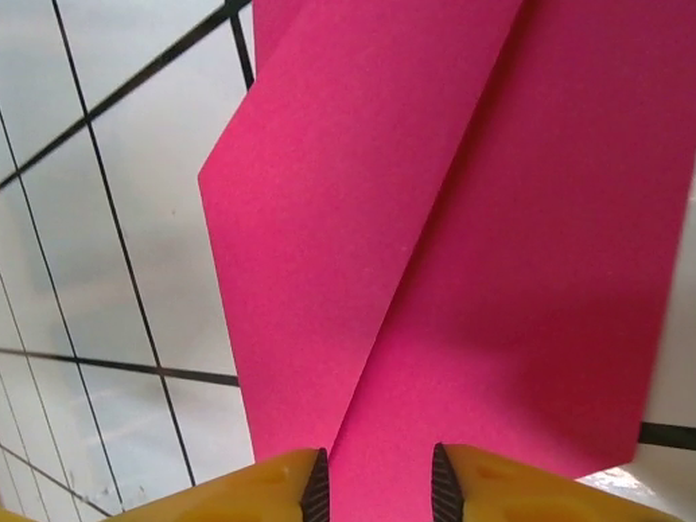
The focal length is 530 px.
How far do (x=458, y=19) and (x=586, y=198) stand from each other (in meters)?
0.04

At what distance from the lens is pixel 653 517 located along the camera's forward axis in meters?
0.06

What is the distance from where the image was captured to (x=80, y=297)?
257 mm

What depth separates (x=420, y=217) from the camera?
0.344 feet

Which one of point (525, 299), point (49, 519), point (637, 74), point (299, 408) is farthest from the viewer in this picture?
point (49, 519)

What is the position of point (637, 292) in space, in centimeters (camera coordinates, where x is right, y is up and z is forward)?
(4.5, -0.5, 8.0)

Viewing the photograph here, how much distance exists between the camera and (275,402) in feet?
0.49

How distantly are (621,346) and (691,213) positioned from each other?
0.02m

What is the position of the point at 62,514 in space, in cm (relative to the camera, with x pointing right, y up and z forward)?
(-21.7, -19.3, 40.4)

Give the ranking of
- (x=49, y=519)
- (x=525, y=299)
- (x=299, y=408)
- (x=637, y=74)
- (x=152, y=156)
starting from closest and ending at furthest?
(x=637, y=74) → (x=525, y=299) → (x=299, y=408) → (x=152, y=156) → (x=49, y=519)

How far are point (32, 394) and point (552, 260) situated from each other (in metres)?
0.39

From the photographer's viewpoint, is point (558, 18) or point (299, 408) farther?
point (299, 408)

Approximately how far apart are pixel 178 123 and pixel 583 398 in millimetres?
132

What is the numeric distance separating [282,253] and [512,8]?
0.08 metres

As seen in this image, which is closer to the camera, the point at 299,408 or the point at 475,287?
the point at 475,287

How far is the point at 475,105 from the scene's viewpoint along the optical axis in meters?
0.09

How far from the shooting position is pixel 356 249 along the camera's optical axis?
118mm

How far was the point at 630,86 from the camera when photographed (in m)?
0.07

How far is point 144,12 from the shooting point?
15.9 cm

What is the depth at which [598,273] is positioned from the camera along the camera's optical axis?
8.4 cm

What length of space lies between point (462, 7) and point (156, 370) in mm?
181

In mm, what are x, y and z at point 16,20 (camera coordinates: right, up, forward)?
(-137, 99, 227)

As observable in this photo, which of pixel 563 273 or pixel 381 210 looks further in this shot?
pixel 381 210
